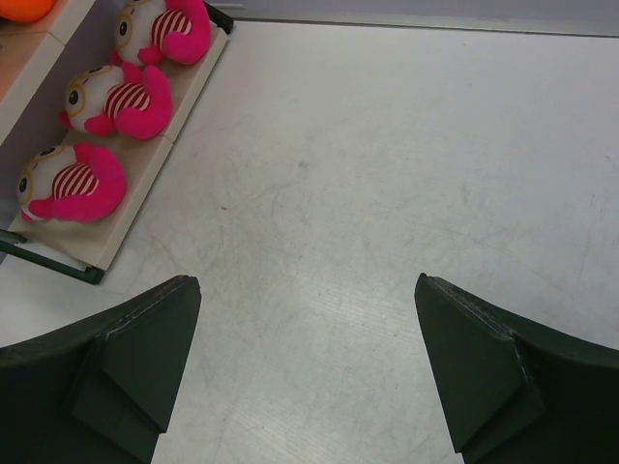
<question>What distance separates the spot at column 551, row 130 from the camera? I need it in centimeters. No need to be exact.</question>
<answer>I'd estimate 44 centimeters.</answer>
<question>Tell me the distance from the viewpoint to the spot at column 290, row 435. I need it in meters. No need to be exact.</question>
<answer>It's about 0.40 meters away.</answer>
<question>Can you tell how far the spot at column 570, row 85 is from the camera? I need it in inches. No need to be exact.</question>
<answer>Approximately 18 inches.</answer>
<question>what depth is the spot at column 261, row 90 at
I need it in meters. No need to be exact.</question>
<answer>I'd say 0.62 meters.</answer>
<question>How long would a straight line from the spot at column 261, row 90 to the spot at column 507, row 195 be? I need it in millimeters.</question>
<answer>About 404 millimeters.</answer>
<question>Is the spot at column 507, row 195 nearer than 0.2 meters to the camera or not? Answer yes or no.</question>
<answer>No.</answer>
